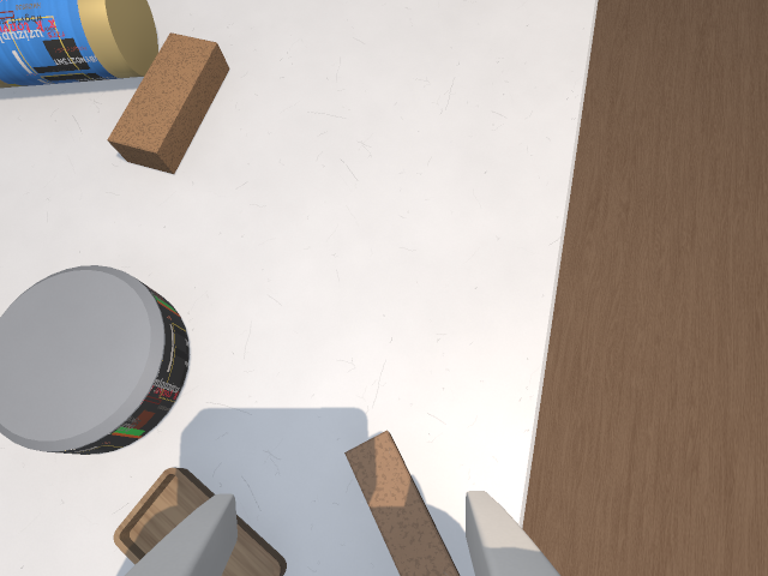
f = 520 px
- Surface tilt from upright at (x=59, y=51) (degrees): 20
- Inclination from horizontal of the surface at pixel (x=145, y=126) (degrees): 0
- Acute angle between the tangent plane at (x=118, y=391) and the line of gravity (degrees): 90
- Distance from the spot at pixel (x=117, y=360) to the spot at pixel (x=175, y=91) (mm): 156
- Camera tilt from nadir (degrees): 21
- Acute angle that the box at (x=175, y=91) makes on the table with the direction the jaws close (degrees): 71
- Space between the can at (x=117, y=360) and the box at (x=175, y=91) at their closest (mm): 70
